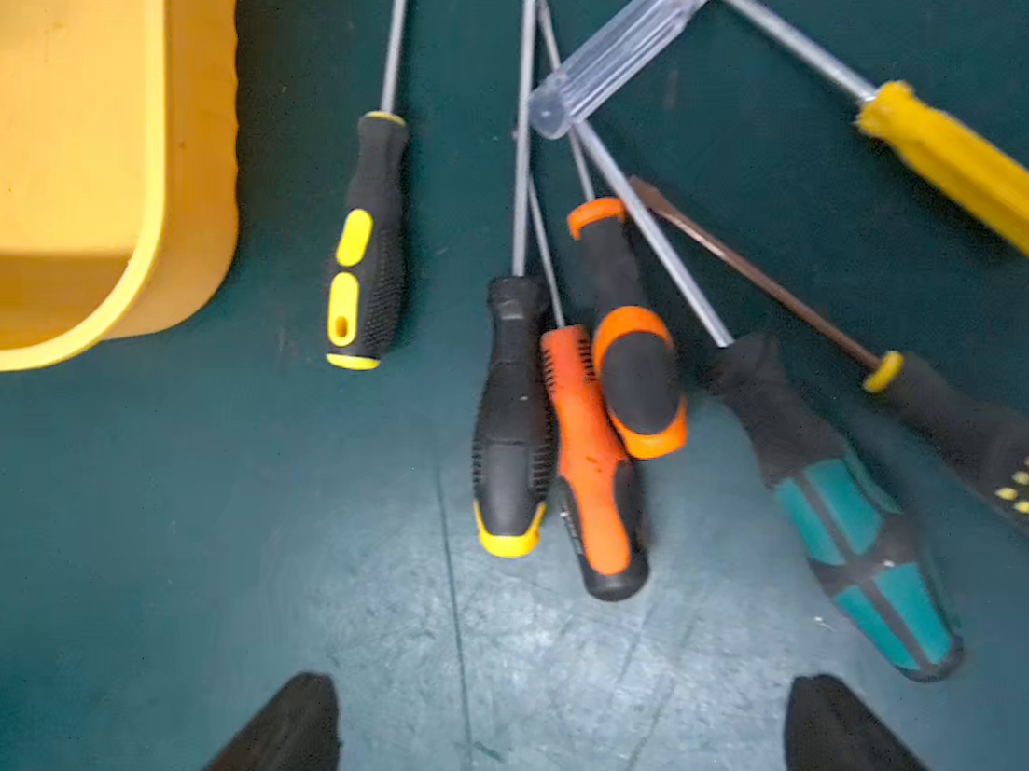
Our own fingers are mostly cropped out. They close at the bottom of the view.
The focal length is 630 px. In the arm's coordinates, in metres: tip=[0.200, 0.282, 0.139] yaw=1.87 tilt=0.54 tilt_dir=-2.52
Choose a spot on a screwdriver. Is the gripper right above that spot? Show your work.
Screwdriver: pixel (1011, 200)
Going straight down, the gripper lands at: (614, 552)
Gap right in the picture ≈ 0.116 m
Gap up in the picture ≈ 0.100 m
Picture right, in the arm's axes = (cos(yaw), sin(yaw)) = (cos(1.87), sin(1.87)) = (-0.295, 0.956)
Picture up, in the arm's axes = (-sin(yaw), cos(yaw)) = (-0.956, -0.295)
Move = gap right × picture right + gap up × picture up = 0.116 × (-0.295, 0.956) + 0.100 × (-0.956, -0.295) = (-0.130, 0.081) m
Goal = tip + move = (0.200, 0.282) + (-0.130, 0.081) = (0.070, 0.363) m
Distance to move = √((-0.130)² + 0.081²) = 0.153 m
Lined up (within 0.02 m)? 0.153 ≥ 0.02, so no
